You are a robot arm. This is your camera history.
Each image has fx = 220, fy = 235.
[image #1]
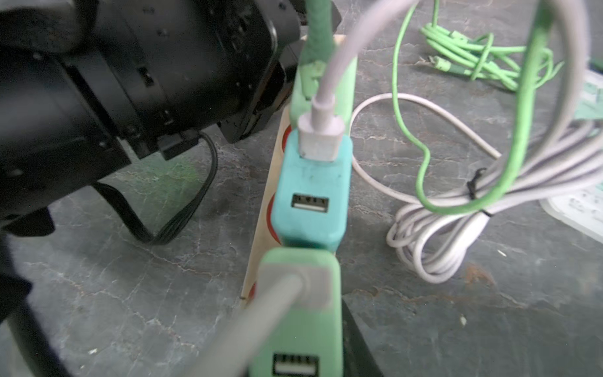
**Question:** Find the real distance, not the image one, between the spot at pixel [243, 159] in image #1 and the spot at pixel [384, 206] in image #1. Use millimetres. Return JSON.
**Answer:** {"estimate_mm": 110}

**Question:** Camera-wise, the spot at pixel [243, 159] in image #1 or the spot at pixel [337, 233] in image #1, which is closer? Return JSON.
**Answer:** {"estimate": "spot at pixel [337, 233] in image #1"}

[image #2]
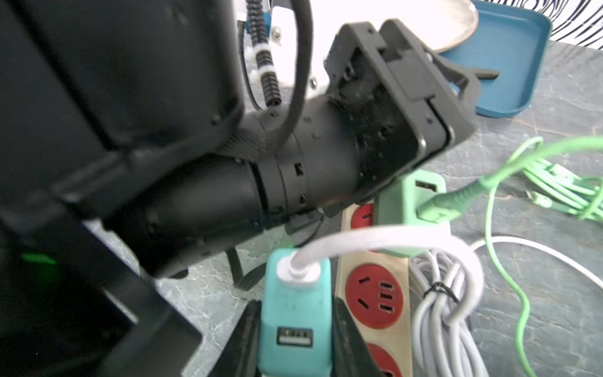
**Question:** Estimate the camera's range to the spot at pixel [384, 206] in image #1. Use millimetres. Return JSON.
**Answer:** {"estimate_mm": 162}

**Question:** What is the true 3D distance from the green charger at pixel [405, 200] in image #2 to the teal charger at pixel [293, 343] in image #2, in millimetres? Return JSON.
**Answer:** {"estimate_mm": 88}

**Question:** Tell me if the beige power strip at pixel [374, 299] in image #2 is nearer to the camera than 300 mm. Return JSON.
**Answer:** {"estimate": true}

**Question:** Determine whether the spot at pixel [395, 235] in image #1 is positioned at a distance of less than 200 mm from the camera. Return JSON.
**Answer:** {"estimate": true}

